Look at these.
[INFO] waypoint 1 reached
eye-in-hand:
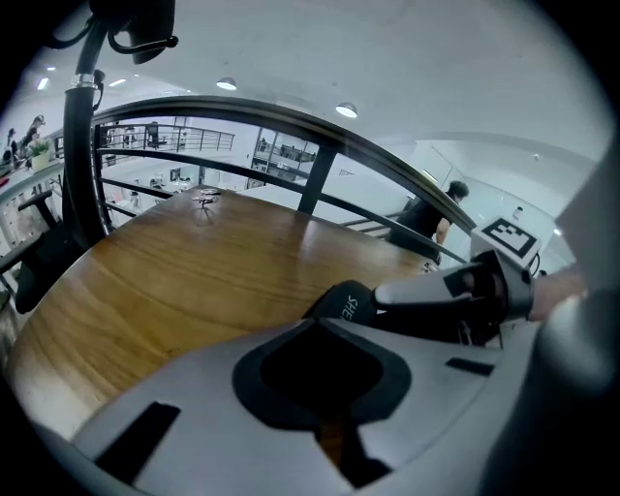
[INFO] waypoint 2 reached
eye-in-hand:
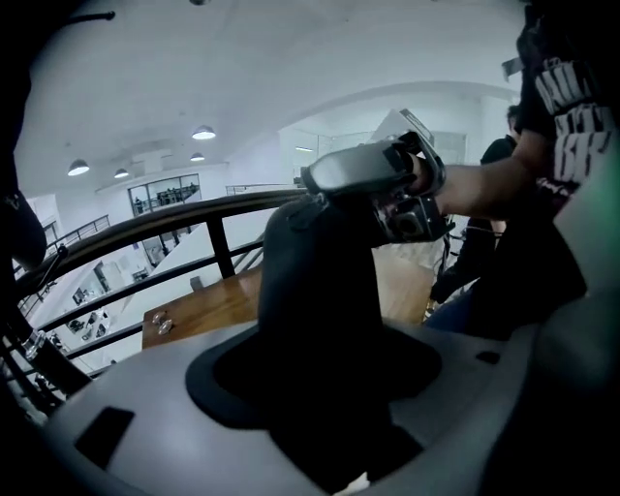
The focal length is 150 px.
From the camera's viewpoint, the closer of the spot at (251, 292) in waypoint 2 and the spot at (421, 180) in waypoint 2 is the spot at (421, 180) in waypoint 2.
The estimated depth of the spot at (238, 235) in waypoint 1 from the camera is 245 mm.
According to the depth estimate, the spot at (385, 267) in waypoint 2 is 607 mm from the camera.
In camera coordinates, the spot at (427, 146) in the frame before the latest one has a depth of 2356 mm.
